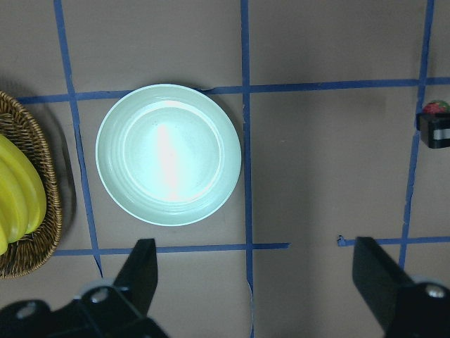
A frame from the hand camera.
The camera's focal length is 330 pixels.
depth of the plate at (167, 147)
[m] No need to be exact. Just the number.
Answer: 0.46
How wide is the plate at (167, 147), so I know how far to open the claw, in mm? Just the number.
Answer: 197
